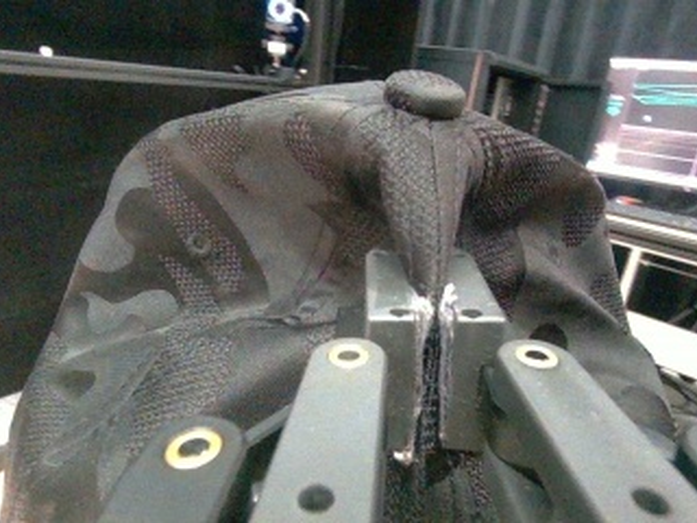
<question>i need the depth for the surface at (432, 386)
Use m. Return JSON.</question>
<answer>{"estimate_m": 0.089}</answer>
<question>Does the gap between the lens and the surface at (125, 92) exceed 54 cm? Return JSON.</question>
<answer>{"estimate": true}</answer>
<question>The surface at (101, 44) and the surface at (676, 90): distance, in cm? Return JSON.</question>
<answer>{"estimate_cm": 166.6}</answer>
